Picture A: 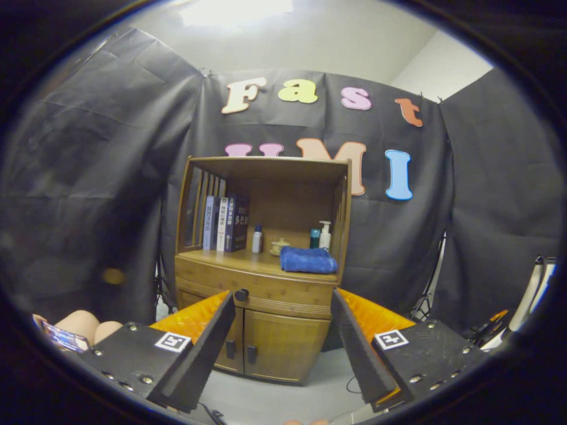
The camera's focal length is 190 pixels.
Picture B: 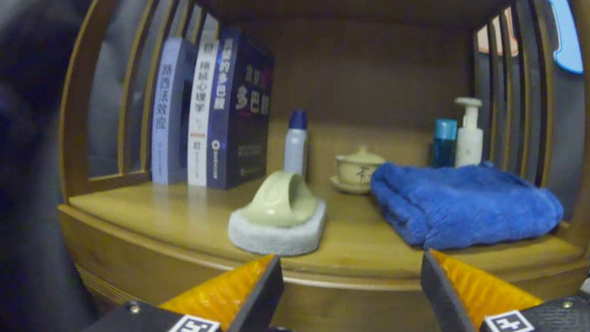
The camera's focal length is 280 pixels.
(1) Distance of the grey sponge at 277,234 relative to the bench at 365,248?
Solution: 76 millimetres
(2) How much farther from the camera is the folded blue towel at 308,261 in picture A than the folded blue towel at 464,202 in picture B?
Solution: 363 millimetres
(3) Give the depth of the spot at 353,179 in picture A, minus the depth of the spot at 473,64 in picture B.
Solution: 478 millimetres
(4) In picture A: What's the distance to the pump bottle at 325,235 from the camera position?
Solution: 768 millimetres
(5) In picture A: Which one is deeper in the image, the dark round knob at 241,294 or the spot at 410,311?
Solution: the spot at 410,311
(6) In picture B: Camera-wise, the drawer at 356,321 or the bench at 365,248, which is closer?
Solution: the drawer
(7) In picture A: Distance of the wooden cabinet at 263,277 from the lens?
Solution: 522 millimetres
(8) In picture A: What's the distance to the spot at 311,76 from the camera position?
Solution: 961 millimetres
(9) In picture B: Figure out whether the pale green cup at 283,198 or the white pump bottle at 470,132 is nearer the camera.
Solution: the pale green cup
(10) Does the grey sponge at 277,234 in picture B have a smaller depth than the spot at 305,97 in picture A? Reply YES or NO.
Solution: YES
